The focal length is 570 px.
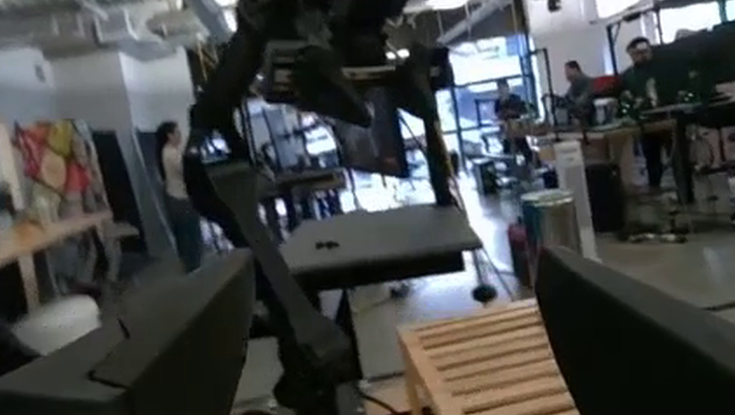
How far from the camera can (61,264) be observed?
12.092 feet

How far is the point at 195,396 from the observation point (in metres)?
0.08

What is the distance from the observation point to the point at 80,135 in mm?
4806

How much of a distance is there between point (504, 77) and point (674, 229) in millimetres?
2050

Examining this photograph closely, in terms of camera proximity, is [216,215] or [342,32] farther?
[216,215]

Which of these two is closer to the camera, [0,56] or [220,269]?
[220,269]

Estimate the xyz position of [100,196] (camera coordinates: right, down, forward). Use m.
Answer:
(-2.340, -0.101, 4.860)

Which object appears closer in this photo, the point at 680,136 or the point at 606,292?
the point at 606,292

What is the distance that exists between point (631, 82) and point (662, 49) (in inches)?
14.27

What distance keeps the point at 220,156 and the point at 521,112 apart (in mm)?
4967

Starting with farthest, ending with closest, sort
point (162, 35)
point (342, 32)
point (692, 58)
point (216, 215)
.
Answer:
point (162, 35) → point (692, 58) → point (216, 215) → point (342, 32)

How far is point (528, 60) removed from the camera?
534.2 centimetres

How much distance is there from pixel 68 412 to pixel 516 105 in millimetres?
5553

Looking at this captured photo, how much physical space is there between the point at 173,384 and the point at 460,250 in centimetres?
105.6

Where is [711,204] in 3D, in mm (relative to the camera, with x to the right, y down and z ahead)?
(2760, -27, 4613)

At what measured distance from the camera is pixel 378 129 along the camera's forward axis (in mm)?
1106

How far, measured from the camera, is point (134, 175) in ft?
16.30

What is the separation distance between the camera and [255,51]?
2.081 ft

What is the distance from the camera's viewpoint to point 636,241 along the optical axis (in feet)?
14.10

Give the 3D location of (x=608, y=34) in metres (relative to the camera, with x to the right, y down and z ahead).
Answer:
(2.265, -1.633, 5.271)

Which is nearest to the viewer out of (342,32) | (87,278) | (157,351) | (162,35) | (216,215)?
(157,351)

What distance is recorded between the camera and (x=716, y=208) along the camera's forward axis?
4.49 m

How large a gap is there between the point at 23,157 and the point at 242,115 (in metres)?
4.51
